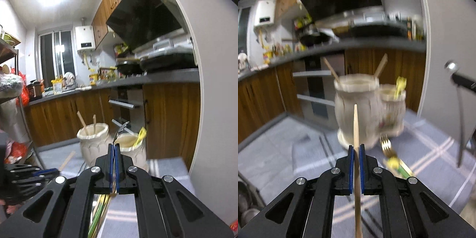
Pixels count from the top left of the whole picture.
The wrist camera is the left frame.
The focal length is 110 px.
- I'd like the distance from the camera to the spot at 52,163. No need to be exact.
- 116 cm from the camera.
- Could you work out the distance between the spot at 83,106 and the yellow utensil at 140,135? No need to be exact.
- Estimated: 142 cm.
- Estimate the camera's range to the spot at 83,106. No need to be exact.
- Somewhere near 155 cm.
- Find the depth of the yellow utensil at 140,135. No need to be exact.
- I'd estimate 27 cm.
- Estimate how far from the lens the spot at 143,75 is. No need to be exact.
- Maybe 57 cm.
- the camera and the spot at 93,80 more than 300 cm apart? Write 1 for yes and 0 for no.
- 0
